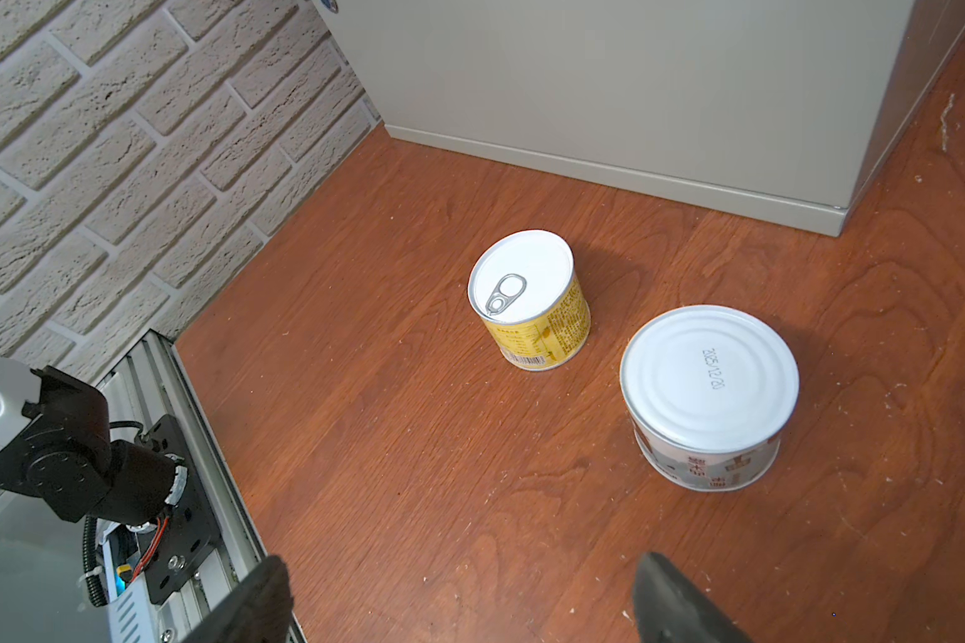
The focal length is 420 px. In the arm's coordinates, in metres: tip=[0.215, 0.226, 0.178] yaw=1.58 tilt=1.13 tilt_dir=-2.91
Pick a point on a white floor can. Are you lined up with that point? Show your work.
White floor can: pixel (706, 393)
Where the gripper would land if lowered vertically: (596, 621)
Error right in the image ≈ 0.078 m
Error up in the image ≈ 0.080 m
Image right, in the arm's axes = (cos(yaw), sin(yaw)) = (cos(1.58), sin(1.58)) = (-0.009, 1.000)
Image up, in the arm's axes = (-sin(yaw), cos(yaw)) = (-1.000, -0.009)
Move = error right * image right + error up * image up = 0.078 * (-0.009, 1.000) + 0.080 * (-1.000, -0.009) = (-0.081, 0.077) m
Target = tip + move = (0.215, 0.226) + (-0.081, 0.077) = (0.134, 0.303) m
Length of the move = sqrt((-0.081)^2 + 0.077^2) = 0.112 m
Lined up (within 0.02 m)? 0.112 >= 0.02, so no
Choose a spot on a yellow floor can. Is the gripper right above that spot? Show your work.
Yellow floor can: pixel (527, 303)
Where the gripper would land if lowered vertically: (596, 621)
Error right in the image ≈ -0.002 m
Error up in the image ≈ 0.163 m
Image right, in the arm's axes = (cos(yaw), sin(yaw)) = (cos(1.58), sin(1.58)) = (-0.009, 1.000)
Image up, in the arm's axes = (-sin(yaw), cos(yaw)) = (-1.000, -0.009)
Move = error right * image right + error up * image up = -0.002 * (-0.009, 1.000) + 0.163 * (-1.000, -0.009) = (-0.163, -0.003) m
Target = tip + move = (0.215, 0.226) + (-0.163, -0.003) = (0.052, 0.223) m
Length of the move = sqrt((-0.163)^2 + (-0.003)^2) = 0.163 m
Lined up (within 0.02 m)? 0.163 >= 0.02, so no
